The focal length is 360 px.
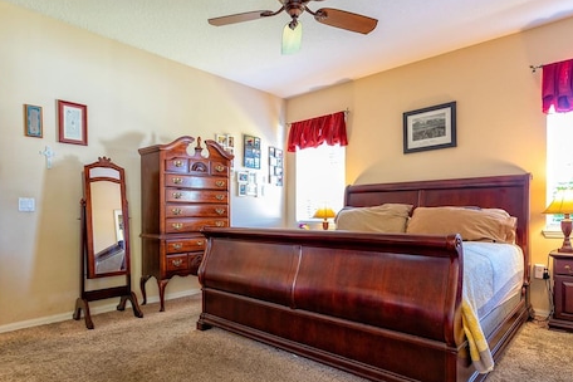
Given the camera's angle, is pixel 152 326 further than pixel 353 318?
Yes

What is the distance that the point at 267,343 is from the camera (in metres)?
2.56

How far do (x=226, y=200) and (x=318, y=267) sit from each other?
2.24m

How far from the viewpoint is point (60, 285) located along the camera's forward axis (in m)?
3.44

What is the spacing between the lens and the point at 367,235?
81.9 inches

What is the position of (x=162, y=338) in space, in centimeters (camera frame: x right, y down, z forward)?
(-100, 120, 283)

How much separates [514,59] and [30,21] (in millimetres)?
4613

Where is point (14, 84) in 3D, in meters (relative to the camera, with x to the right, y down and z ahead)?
(-2.41, -0.93, 3.29)

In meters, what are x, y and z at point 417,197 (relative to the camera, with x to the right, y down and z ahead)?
(1.48, 0.09, 4.04)

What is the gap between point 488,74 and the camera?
3844 millimetres

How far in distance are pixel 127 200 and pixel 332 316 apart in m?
2.75

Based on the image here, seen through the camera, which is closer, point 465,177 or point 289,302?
point 289,302

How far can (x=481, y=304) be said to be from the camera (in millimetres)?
1970

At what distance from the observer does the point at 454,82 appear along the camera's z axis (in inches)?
161

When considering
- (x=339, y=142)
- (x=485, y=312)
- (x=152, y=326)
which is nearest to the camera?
(x=485, y=312)

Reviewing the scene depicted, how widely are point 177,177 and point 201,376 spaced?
2.23 meters

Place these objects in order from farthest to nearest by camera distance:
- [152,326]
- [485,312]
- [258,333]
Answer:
[152,326] > [258,333] > [485,312]

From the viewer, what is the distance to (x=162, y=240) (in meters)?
3.68

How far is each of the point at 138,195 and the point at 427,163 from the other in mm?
3338

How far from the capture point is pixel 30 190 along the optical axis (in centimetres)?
332

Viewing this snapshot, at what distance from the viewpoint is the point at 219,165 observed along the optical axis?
4.29m

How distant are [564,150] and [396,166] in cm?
166

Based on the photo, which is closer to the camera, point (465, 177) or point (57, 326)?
point (57, 326)
